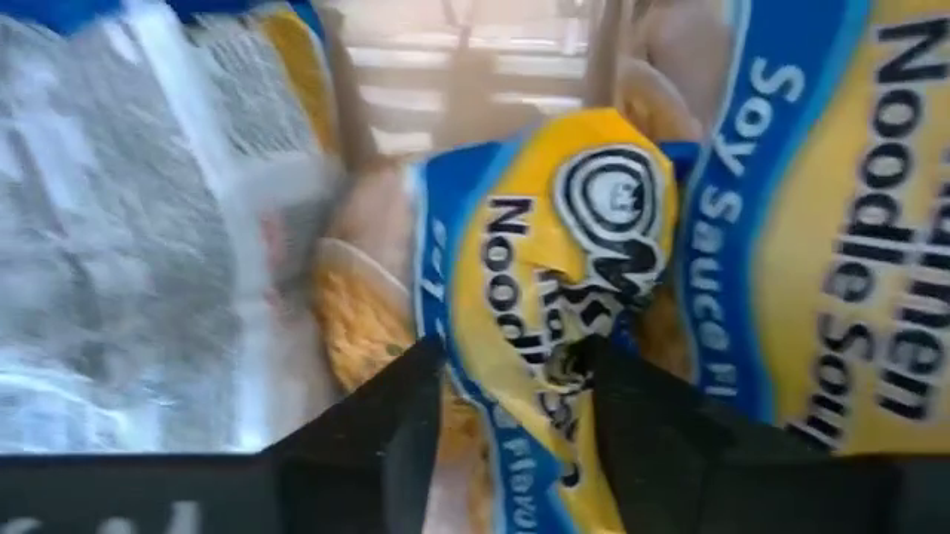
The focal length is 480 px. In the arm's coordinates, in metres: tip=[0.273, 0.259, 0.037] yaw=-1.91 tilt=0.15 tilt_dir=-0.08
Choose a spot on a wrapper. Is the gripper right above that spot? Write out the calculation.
Wrapper: at (572, 334)
Going straight down, the gripper lands at: (517, 351)
Offset right in the picture ≈ 0.009 m
Offset up in the picture ≈ 0.010 m
Picture right, in the arm's axes = (cos(yaw), sin(yaw)) = (cos(-1.91), sin(-1.91)) = (-0.333, -0.943)
Picture up, in the arm's axes = (-sin(yaw), cos(yaw)) = (0.943, -0.333)
Move = offset right × picture right + offset up × picture up = 0.009 × (-0.333, -0.943) + 0.010 × (0.943, -0.333) = (0.006, -0.012) m
New position = tip + move = (0.273, 0.259) + (0.006, -0.012) = (0.279, 0.247) m
Length of the move = √(0.006² + (-0.012)²) = 0.013 m
Lined up (within 0.02 m)? 0.013 < 0.02, so yes
